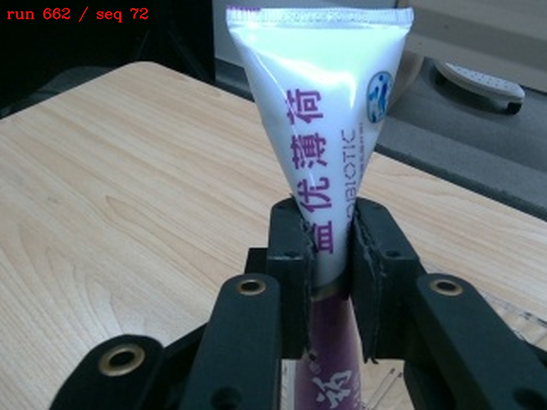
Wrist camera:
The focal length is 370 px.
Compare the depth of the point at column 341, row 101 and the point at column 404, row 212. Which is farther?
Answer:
Between the point at column 341, row 101 and the point at column 404, row 212, the object deeper in the scene is the point at column 404, row 212.
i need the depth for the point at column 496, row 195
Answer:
The point at column 496, row 195 is at a depth of 1.174 m.
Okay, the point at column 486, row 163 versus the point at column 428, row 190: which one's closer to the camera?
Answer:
Of the two, the point at column 486, row 163 and the point at column 428, row 190, the one nearest the camera is the point at column 428, row 190.
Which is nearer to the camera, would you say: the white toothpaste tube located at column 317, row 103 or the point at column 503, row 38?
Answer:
Depth-wise, of the white toothpaste tube located at column 317, row 103 and the point at column 503, row 38, the nearer is the white toothpaste tube located at column 317, row 103.
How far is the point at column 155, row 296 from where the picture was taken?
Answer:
The estimated depth of the point at column 155, row 296 from the camera is 0.233 m.
